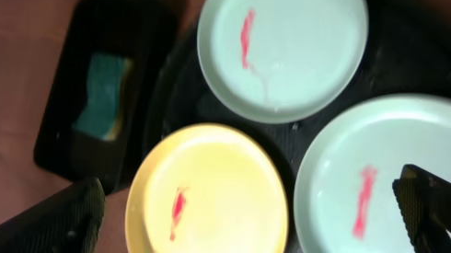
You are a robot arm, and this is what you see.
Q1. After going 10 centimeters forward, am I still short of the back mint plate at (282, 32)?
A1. yep

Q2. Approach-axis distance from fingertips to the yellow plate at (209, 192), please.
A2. roughly 0.181 meters

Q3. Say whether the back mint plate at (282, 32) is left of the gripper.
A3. nope

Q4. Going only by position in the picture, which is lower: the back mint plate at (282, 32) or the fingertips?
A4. the fingertips

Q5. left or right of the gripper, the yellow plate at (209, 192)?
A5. left

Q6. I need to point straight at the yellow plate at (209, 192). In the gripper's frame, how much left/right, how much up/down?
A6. left: 0.038 meters; down: 0.175 meters

